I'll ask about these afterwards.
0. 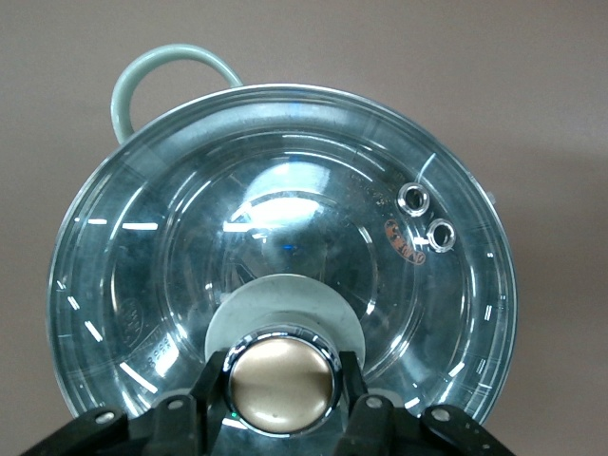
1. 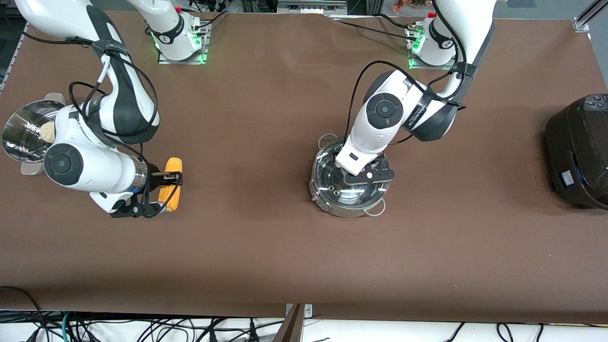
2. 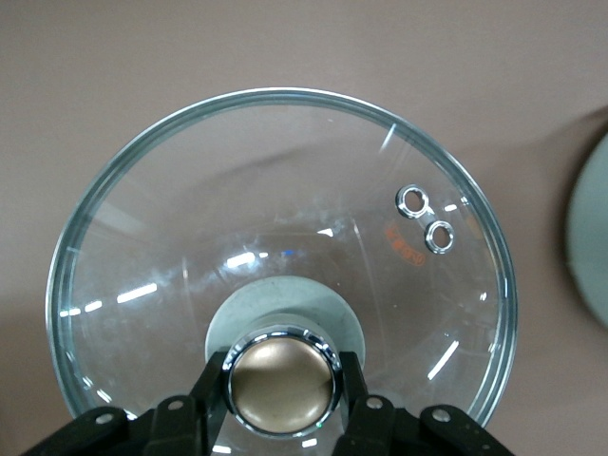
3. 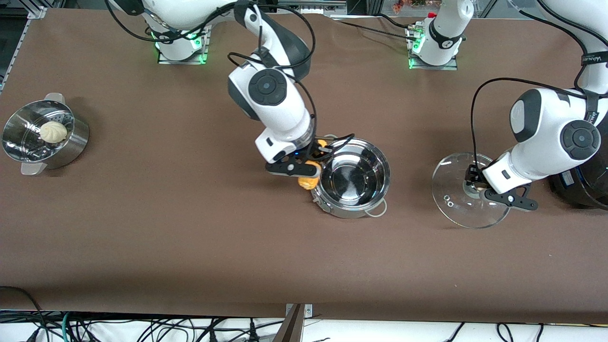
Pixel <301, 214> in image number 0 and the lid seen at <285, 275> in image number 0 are 0.068 m apart.
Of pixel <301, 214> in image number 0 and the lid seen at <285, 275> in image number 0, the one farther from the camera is pixel <301, 214> in image number 0.
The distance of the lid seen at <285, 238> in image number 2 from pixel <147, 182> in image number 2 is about 0.110 m.
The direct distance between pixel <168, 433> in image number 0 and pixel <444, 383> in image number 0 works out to 0.168 m.
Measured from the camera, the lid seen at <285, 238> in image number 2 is 0.271 m away.
